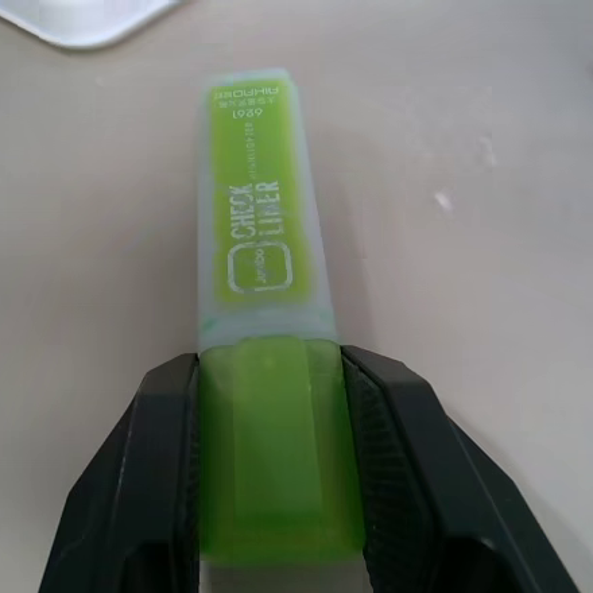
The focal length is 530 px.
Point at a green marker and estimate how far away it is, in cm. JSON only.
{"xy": [279, 481], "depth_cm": 7.6}
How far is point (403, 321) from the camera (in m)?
0.115
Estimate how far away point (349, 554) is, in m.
0.076
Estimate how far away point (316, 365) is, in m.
0.085
